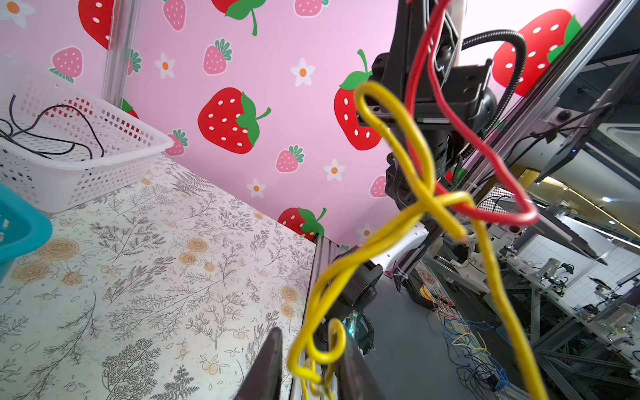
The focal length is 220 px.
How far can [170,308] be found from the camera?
1.049 ft

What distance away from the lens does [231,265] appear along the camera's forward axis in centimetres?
44.4

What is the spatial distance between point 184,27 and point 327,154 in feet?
1.599

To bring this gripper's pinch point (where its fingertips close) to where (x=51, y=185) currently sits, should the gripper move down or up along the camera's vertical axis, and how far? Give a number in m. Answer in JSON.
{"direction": "up", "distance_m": 0.082}

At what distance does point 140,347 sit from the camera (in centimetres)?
26.7

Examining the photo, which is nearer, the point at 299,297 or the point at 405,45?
the point at 405,45

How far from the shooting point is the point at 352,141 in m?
0.636

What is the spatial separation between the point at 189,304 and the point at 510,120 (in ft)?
2.658

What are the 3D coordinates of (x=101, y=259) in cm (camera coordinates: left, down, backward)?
(30.4, 6.6, -32.6)

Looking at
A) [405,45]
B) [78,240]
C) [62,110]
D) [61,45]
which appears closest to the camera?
[405,45]

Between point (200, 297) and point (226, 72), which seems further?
point (226, 72)

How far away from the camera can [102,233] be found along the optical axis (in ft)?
1.175

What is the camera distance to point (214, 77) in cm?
62.3

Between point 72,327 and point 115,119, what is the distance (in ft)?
1.355

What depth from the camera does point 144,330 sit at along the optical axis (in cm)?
28.3

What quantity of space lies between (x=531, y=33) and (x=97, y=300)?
95.5 centimetres

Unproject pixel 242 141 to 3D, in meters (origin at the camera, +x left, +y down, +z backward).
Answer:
(0.206, -0.192, -0.673)

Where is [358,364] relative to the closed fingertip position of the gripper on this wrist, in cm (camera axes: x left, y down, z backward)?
(-1.6, -0.6, 2.5)

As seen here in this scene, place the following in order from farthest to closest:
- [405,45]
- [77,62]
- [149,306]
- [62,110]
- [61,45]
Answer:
1. [77,62]
2. [61,45]
3. [62,110]
4. [149,306]
5. [405,45]

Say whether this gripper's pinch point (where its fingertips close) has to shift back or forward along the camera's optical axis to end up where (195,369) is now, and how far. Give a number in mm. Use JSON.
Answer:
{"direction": "forward", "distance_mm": 184}

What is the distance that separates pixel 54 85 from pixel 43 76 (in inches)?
0.86

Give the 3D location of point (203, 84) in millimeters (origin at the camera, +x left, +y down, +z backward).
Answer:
(303, -331, -633)

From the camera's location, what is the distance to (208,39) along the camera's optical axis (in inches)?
23.35

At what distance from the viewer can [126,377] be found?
0.790 feet

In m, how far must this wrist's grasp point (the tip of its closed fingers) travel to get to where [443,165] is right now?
0.250

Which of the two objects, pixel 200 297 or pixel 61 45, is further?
pixel 61 45

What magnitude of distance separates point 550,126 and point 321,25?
596 millimetres
